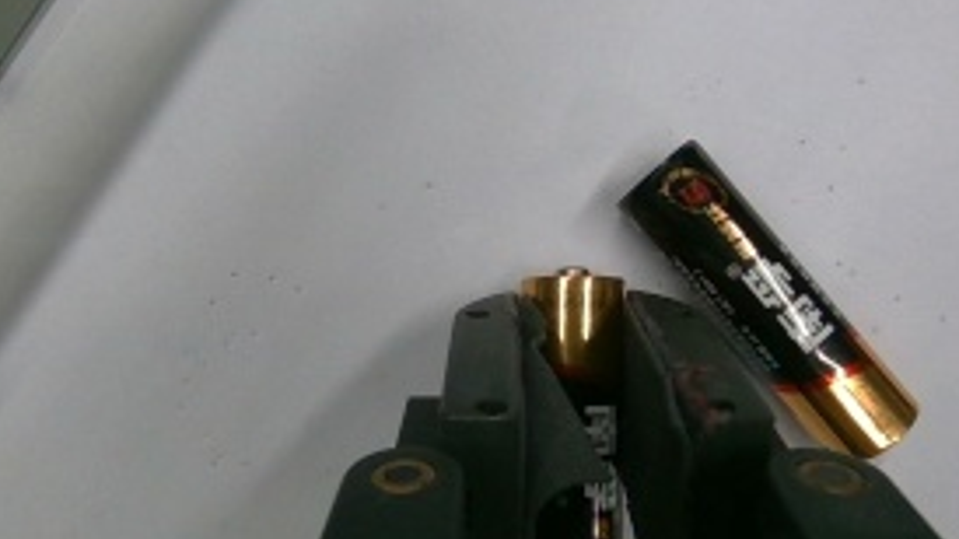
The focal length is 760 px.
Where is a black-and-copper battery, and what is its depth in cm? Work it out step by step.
Location: (848, 400)
Endpoints: (655, 169), (886, 446)
Size in pixels = √((886 - 655)² + (446 - 169)²) = 361 px
True size ≈ 4.8 cm
Depth = focal length × true size / size in pixels = 760 × 4.8 / 361 = 10.1 cm
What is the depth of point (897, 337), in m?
0.116
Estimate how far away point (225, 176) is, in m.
0.110
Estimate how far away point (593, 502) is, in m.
0.091
